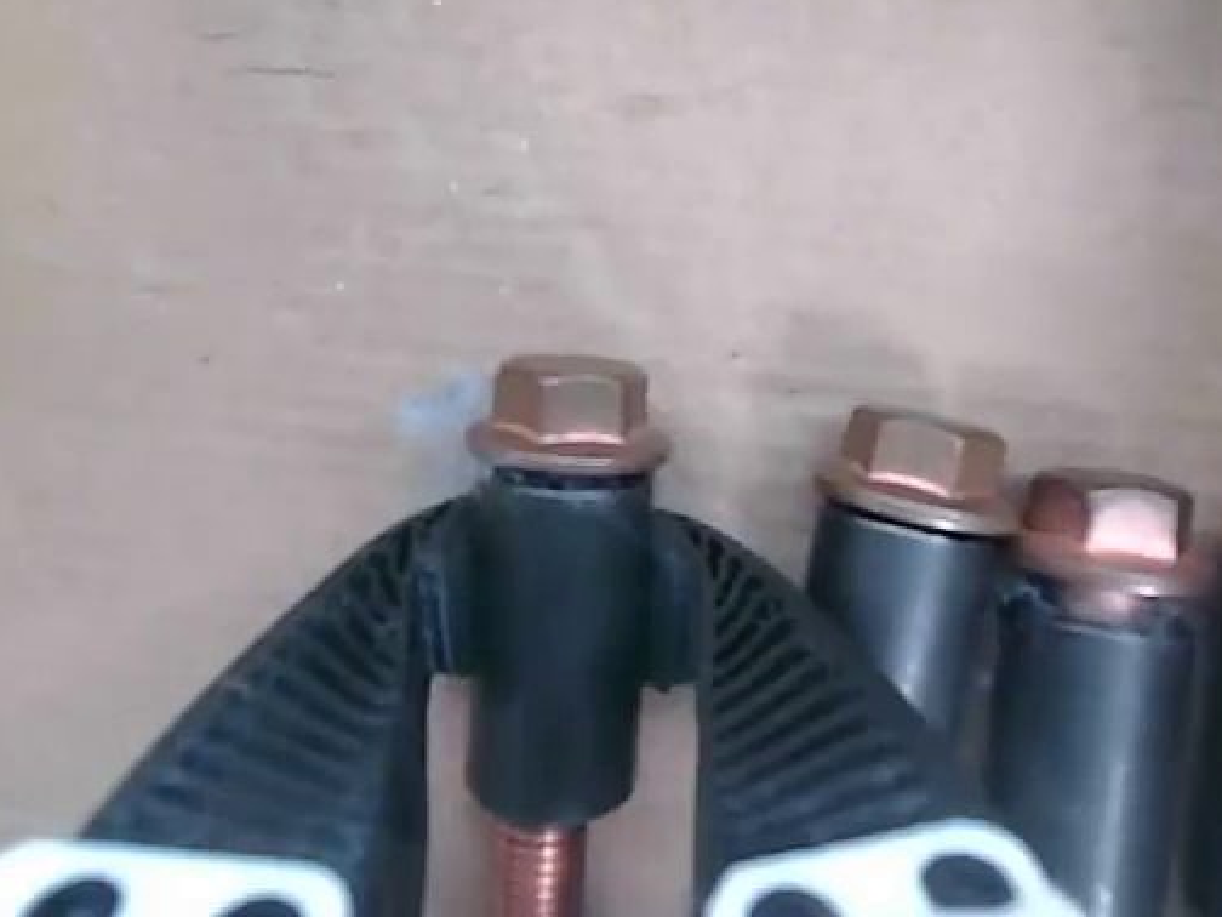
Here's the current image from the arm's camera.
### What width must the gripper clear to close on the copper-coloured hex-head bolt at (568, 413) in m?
0.016 m.

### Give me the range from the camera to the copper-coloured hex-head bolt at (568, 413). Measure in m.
0.109 m.

